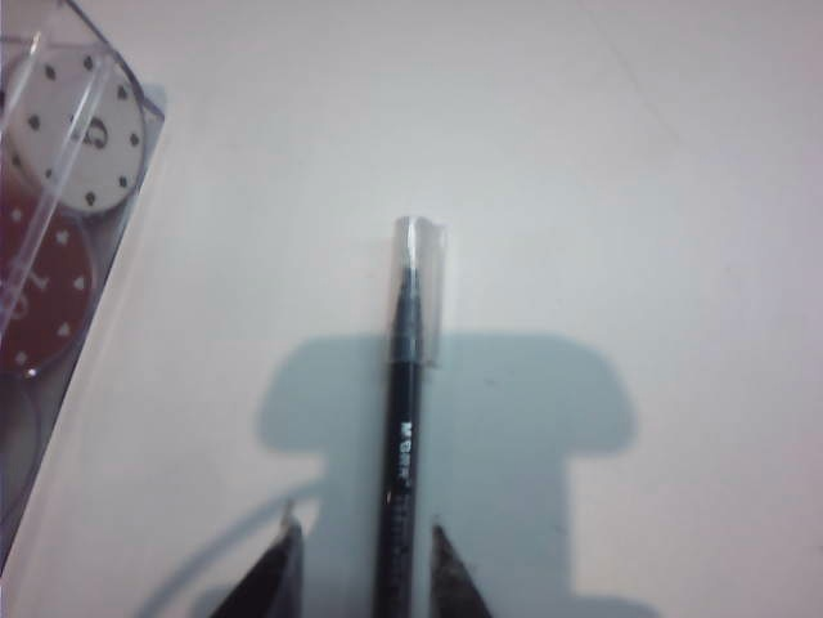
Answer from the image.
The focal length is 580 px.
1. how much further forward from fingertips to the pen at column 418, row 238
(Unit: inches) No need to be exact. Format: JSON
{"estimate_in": 3}
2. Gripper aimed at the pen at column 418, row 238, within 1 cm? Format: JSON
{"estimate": false}
